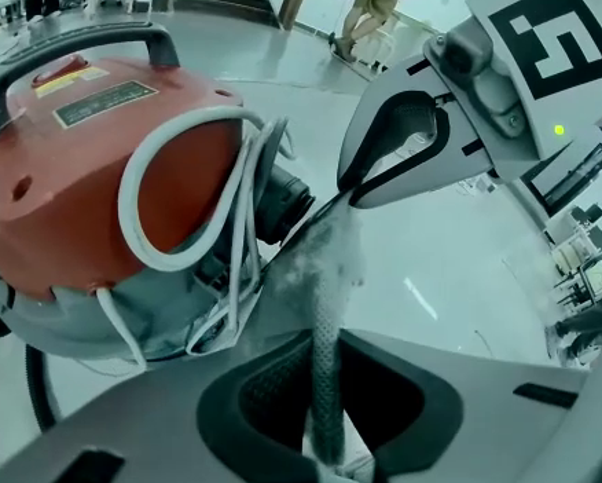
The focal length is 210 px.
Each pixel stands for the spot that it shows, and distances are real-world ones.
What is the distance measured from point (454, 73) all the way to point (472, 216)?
1.656 m

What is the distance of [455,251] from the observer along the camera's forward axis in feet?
3.012

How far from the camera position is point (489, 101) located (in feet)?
0.277

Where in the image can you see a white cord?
[171,157]

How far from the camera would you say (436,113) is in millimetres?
113

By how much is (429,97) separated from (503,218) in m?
2.662

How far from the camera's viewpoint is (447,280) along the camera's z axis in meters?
0.772

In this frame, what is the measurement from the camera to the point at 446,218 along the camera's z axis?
1065mm

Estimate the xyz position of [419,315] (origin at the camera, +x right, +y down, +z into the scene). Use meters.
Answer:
(0.401, 0.259, 0.626)

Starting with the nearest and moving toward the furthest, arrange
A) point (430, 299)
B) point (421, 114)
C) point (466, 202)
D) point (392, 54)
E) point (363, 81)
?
point (421, 114), point (430, 299), point (363, 81), point (466, 202), point (392, 54)

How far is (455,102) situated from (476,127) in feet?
0.074

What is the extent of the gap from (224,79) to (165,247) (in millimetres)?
563

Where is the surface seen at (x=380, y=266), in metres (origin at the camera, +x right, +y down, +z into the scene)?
(0.270, 0.087, 0.679)

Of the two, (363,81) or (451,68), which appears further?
(363,81)

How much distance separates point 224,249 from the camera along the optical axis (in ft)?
0.513

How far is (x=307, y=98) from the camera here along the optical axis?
630 millimetres

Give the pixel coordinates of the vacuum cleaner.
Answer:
[80, 185]

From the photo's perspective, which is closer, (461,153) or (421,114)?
(461,153)

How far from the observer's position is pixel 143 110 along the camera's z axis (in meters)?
0.083
